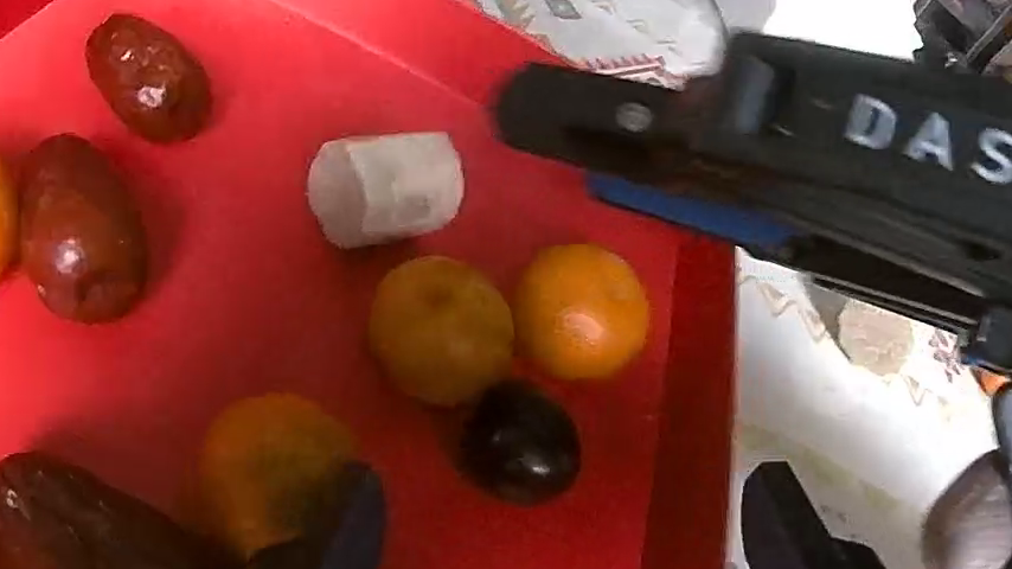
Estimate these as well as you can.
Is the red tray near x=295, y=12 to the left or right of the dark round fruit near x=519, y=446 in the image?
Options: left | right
left
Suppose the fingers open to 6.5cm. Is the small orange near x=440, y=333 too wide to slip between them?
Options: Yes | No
No
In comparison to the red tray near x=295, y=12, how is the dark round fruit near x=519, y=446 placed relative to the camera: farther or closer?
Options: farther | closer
closer
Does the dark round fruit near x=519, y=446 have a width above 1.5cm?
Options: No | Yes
Yes
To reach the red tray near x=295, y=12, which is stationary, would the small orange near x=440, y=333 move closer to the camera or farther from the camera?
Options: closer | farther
farther
